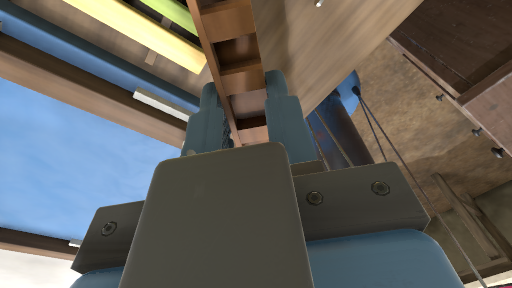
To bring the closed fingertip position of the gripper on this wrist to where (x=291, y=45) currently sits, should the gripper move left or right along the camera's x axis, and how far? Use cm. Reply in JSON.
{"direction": "right", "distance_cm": 3.9}

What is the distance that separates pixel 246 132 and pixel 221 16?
68 mm

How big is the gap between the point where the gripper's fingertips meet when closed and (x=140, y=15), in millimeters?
116

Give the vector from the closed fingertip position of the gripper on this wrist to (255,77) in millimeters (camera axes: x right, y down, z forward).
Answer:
(6, -4, -26)

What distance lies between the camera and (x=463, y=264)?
2.017 m

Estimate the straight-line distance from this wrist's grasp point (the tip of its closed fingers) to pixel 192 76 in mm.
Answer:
115

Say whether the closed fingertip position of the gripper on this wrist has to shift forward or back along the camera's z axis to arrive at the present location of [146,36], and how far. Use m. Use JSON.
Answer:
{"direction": "forward", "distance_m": 0.049}

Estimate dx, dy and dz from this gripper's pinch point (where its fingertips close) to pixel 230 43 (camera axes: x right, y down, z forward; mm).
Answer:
(-7, -20, -31)

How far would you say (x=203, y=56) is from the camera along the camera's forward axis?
0.718 feet

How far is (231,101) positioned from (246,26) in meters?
0.047

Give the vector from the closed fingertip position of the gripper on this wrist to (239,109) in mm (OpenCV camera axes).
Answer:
(-4, 9, -2)

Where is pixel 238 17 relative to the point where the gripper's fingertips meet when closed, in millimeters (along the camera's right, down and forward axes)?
(-2, -25, -47)

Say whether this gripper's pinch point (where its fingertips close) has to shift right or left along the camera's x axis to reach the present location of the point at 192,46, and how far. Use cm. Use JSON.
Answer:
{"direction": "left", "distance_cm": 4.8}

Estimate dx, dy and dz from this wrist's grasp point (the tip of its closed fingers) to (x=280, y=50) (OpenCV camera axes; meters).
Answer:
(0.029, -0.058, 0.079)

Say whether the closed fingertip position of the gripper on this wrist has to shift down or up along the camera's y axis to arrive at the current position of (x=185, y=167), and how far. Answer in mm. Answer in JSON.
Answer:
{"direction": "down", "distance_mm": 35}

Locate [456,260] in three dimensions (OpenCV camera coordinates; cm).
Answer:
(166.0, 96.5, 206.4)

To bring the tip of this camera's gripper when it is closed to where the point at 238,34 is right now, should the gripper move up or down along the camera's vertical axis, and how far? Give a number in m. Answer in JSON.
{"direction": "up", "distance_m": 0.020}

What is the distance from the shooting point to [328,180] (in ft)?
0.237

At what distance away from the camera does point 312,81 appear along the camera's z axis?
25.9cm

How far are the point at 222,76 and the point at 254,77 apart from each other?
0.054 feet
